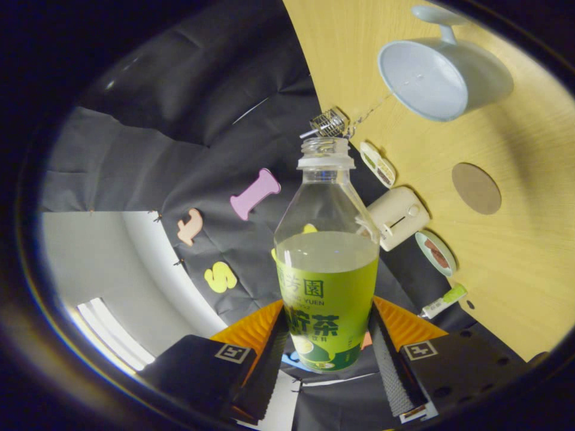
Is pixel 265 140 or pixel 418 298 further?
pixel 265 140

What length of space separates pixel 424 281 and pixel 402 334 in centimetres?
80.9

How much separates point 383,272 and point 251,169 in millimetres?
843

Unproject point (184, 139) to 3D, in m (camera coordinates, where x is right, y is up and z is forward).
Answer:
(-0.592, 0.463, 0.855)

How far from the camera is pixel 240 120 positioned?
0.947 meters

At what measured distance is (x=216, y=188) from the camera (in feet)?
3.476

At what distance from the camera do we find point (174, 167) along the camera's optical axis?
3.219 ft

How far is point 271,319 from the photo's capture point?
0.319 feet

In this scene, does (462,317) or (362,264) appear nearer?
(362,264)

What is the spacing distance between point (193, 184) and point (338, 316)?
1.250m

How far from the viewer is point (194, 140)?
898mm

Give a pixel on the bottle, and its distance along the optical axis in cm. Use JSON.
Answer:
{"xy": [328, 269], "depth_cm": 8.0}

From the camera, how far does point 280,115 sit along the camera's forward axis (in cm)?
86.8

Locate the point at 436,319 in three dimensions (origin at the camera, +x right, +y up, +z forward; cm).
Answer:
(65.4, -57.4, 56.0)

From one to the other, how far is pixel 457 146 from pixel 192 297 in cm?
184.8

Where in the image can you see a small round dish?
(436, 252)

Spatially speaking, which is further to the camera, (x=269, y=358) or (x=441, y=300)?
(x=441, y=300)

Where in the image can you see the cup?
(441, 74)

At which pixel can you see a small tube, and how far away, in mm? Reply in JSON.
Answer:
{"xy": [443, 302], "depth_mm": 398}

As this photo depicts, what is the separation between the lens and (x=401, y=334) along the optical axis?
0.211 feet

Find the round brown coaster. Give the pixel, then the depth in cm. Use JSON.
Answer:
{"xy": [475, 188], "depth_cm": 16.9}

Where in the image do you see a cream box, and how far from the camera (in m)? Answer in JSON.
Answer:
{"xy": [397, 216], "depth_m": 0.401}

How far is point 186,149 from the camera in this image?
3.025ft
